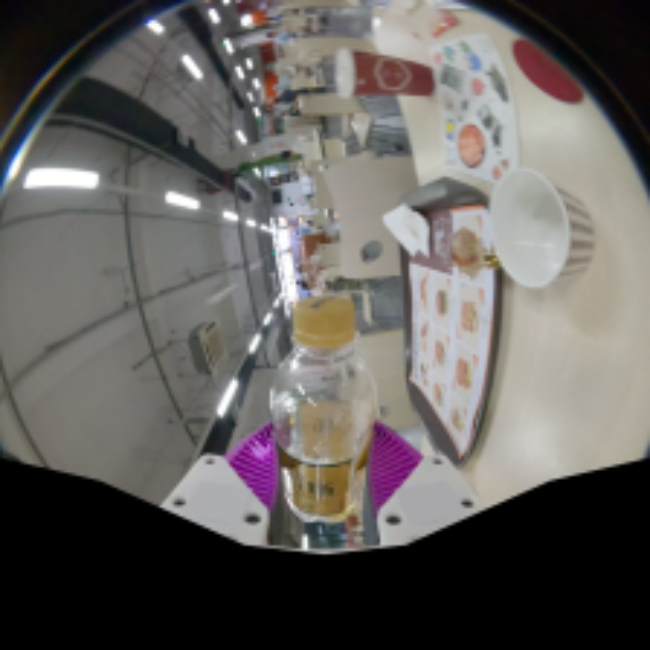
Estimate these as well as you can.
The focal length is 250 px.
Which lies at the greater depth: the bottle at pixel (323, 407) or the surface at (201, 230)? the surface at (201, 230)
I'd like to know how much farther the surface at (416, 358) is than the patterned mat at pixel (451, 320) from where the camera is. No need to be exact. 7 inches
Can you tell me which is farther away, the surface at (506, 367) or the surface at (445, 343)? the surface at (445, 343)
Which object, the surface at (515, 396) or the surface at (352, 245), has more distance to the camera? the surface at (352, 245)
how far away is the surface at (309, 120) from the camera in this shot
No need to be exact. 186 inches
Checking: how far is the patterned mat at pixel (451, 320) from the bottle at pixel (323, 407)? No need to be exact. 12 inches
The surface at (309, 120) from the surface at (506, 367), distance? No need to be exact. 269 inches
